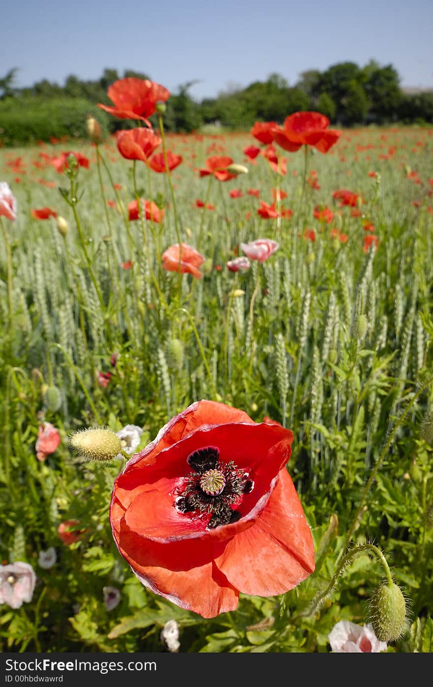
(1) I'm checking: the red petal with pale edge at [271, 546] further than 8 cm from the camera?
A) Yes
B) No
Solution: A) Yes
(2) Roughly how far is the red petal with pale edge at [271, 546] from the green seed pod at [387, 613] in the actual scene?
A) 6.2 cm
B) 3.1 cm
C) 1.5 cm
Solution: A) 6.2 cm
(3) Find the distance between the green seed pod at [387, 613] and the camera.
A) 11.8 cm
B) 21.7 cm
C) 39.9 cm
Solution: B) 21.7 cm
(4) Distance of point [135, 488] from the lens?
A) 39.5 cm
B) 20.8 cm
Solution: B) 20.8 cm
